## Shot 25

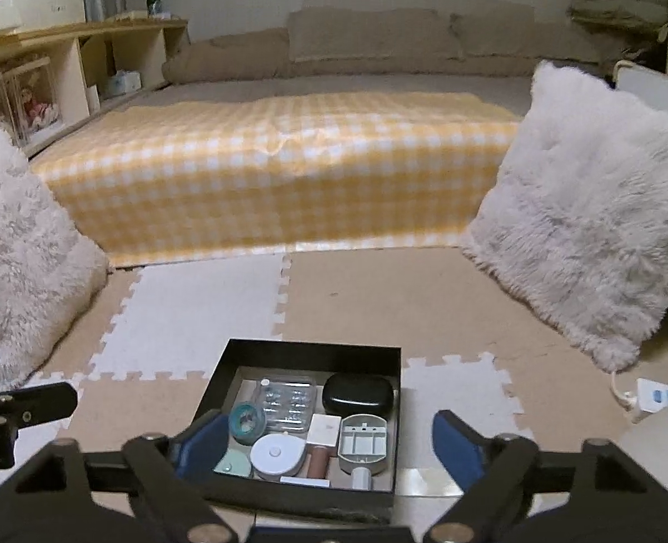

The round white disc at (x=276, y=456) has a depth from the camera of 0.382 meters.
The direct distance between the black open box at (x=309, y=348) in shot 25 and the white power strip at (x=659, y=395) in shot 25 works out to 0.453 meters.
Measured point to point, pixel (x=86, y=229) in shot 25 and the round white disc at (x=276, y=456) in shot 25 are 0.595 meters apart.
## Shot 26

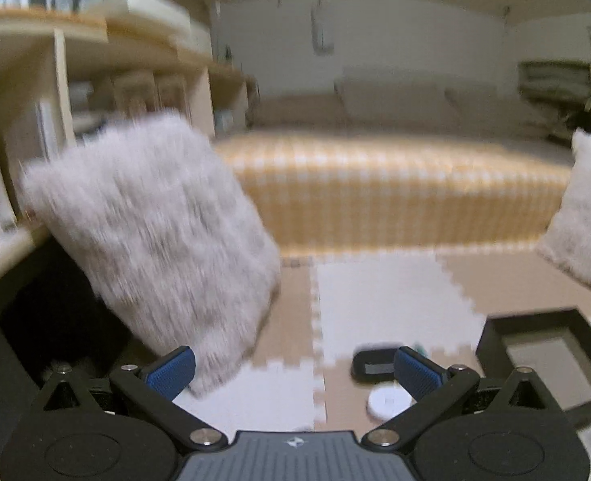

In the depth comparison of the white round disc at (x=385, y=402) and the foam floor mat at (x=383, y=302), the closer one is the white round disc.
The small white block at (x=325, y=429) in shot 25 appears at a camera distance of 0.405 meters.
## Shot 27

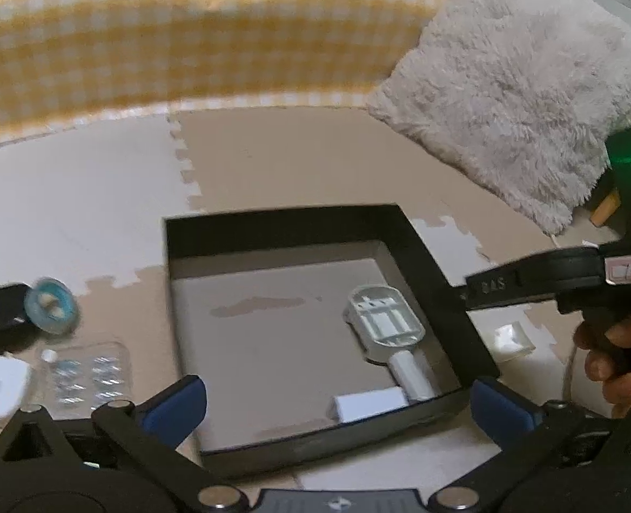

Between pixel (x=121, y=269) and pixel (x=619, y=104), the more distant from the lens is pixel (x=619, y=104).
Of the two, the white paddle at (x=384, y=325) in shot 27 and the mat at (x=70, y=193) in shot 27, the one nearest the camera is the white paddle.
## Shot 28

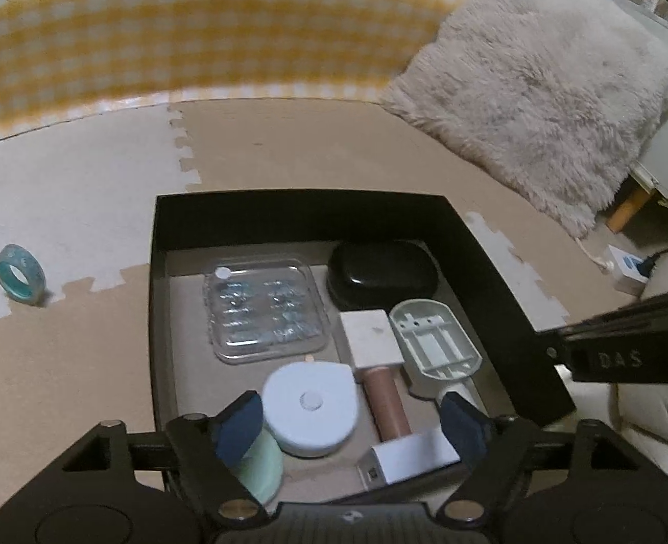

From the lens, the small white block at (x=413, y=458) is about 0.160 meters away.
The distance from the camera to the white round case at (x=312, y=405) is 0.189 meters.
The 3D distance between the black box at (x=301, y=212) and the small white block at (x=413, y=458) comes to 0.161 meters.
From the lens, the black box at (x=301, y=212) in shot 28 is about 0.244 meters away.
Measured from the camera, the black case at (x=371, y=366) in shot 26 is 0.346 meters away.
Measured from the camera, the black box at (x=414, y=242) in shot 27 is 0.326 meters away.
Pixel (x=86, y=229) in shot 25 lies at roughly 0.700 meters from the camera.
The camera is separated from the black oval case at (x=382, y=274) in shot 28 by 0.250 meters.
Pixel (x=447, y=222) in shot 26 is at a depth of 0.605 meters.
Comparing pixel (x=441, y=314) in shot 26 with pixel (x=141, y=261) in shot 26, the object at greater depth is pixel (x=441, y=314) in shot 26.
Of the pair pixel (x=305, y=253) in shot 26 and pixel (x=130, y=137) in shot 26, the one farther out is pixel (x=305, y=253) in shot 26.
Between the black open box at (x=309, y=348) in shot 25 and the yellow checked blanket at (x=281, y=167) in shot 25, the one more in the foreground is the black open box.
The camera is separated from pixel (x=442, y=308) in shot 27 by 0.296 meters.
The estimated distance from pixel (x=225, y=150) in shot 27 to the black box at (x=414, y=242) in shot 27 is 0.275 meters.
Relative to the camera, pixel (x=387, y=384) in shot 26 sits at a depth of 0.340 meters.
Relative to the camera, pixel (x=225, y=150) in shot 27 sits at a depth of 0.480 meters.
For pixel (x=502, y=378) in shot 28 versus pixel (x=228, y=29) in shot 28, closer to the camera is pixel (x=502, y=378) in shot 28.
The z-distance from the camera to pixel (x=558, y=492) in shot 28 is 0.054 meters.
